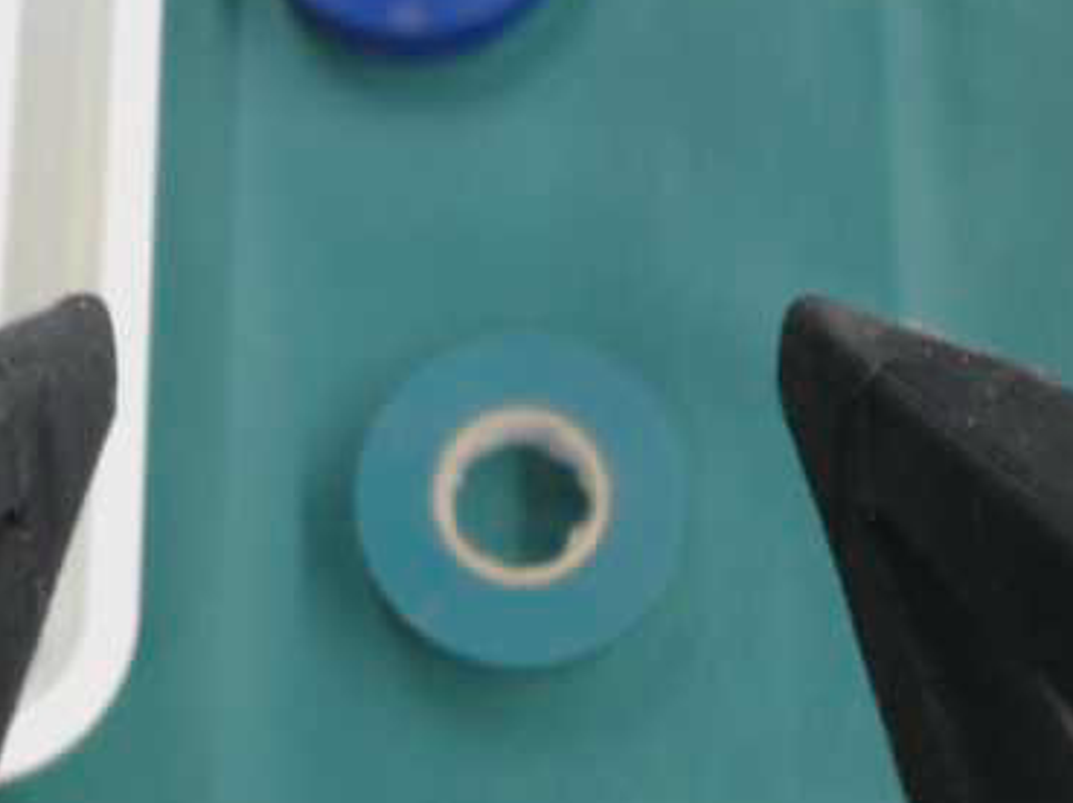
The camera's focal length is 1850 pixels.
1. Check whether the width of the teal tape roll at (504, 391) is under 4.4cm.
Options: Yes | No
No
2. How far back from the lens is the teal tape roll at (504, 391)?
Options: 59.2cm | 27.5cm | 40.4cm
40.4cm
